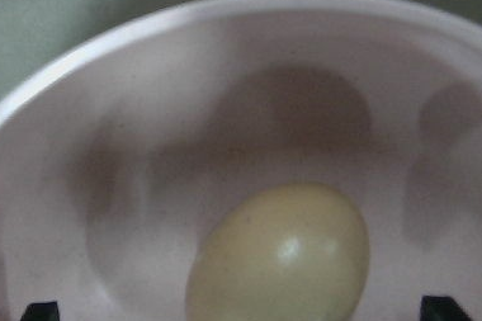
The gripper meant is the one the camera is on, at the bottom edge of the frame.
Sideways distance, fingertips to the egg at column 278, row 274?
The sideways correction needed to align the end effector with the egg at column 278, row 274 is 0.010 metres right.

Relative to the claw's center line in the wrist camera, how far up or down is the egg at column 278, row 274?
Viewed through the wrist-mounted camera, the egg at column 278, row 274 is displaced vertically from the gripper's boresight by 0.016 metres up.

